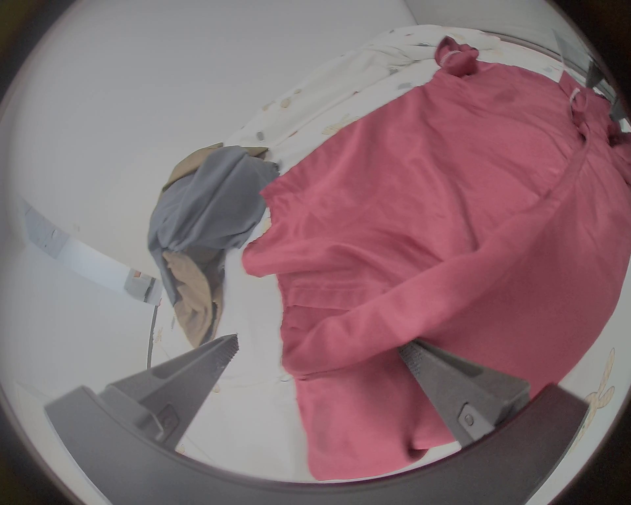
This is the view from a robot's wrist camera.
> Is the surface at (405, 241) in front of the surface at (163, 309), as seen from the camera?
Yes
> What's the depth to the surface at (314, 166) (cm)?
22
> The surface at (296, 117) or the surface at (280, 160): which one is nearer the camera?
surface at (280, 160)
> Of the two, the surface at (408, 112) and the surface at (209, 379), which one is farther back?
surface at (408, 112)
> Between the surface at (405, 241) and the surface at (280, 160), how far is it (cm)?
35
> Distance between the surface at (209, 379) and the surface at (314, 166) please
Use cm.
25
